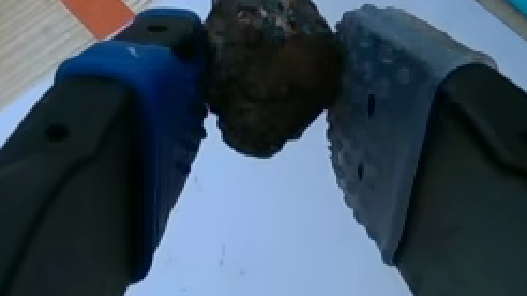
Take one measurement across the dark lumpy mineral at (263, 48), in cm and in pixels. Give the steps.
Actual size ≈ 2.1 cm
Edge pixels: (211, 48), (337, 48)
Apparent size = 337 - 211 = 126 px
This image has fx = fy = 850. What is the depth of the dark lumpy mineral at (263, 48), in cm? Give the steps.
Depth = focal length · actual size / apparent size = 850 · 2.1 / 126 = 14.2 cm
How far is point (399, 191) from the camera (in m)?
0.127
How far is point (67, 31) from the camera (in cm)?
35.0
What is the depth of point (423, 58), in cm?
12.0
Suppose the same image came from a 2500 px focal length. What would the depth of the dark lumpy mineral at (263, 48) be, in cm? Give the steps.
Depth = focal length · actual size / apparent size = 2500 · 2.1 / 126 = 41.7 cm
